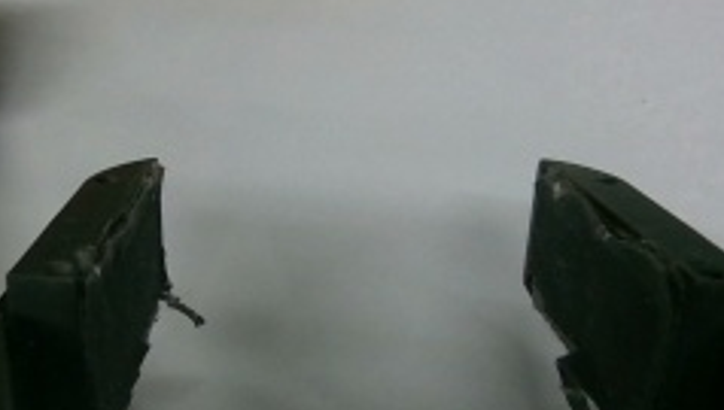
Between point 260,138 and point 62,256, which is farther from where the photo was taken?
point 260,138

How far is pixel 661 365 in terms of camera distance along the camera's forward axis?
0.232 ft

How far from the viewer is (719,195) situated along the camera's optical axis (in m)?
0.132

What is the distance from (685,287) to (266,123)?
9.9cm

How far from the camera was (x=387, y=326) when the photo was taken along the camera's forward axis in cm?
12.1

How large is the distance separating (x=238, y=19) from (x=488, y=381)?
106mm

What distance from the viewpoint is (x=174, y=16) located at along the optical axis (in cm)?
16.8

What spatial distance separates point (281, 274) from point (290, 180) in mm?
22

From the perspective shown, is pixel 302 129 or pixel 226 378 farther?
pixel 302 129

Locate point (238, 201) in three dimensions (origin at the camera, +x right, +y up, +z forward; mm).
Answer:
(-26, 1, 137)

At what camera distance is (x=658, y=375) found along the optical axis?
0.071 metres

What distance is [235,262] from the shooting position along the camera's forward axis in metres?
0.129

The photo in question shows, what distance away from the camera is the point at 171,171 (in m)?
0.142

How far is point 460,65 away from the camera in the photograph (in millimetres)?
153

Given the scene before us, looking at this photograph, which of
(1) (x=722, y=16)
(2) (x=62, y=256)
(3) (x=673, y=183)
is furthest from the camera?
(1) (x=722, y=16)

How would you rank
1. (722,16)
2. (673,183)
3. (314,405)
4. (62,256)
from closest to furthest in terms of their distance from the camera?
1. (62,256)
2. (314,405)
3. (673,183)
4. (722,16)

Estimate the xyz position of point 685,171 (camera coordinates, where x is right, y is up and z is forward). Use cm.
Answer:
(6.2, 0.7, 13.5)

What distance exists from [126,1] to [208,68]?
39mm

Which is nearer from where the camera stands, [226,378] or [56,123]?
[226,378]

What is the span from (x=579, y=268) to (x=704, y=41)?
9.5 centimetres

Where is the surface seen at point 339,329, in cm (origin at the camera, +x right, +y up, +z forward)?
(-0.4, -2.2, 12.1)

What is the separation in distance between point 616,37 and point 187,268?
108mm

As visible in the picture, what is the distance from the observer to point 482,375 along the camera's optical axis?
0.116 meters
